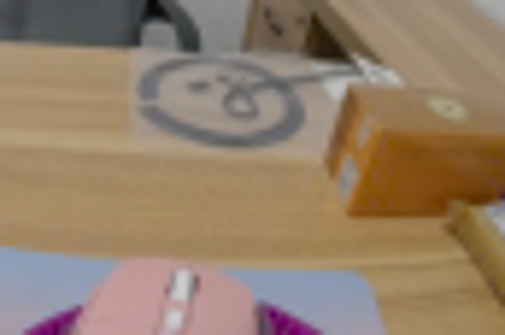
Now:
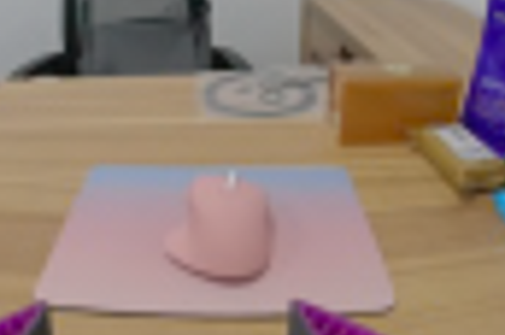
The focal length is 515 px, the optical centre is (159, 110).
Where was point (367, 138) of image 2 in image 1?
[388, 208]
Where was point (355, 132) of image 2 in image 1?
[375, 199]
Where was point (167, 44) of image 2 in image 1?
out of view
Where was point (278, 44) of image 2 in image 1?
out of view
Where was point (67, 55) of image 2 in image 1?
out of view
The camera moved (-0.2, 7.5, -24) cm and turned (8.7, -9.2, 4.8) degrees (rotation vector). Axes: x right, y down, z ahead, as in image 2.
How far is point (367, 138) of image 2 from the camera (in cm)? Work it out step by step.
In image 1: (388, 208)
Lens distortion: too large to triangulate
Depth ≈ 54.6 cm
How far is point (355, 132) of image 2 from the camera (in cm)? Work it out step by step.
In image 1: (375, 199)
Lens distortion: too large to triangulate
Depth ≈ 54.5 cm
